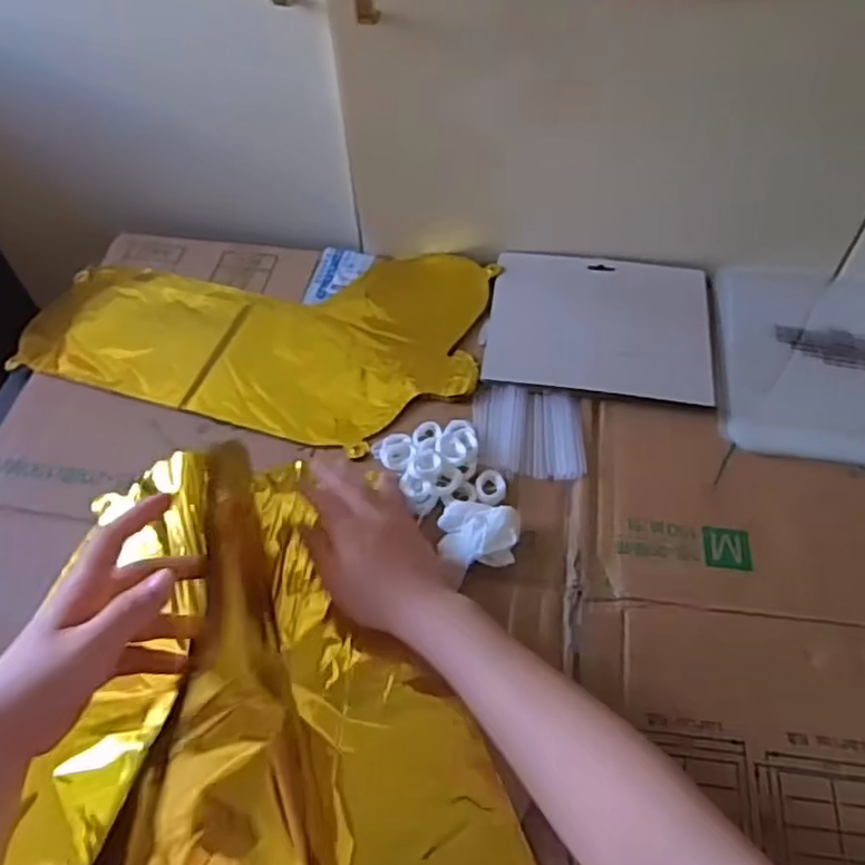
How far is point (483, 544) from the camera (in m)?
0.508
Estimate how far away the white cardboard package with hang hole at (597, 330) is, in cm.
64.8
